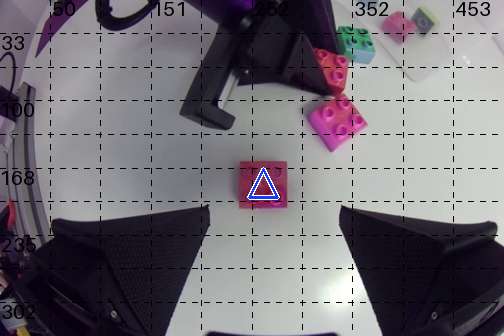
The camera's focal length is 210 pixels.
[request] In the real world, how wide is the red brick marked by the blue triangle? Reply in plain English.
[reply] The red brick marked by the blue triangle is approximately 32 mm in width.
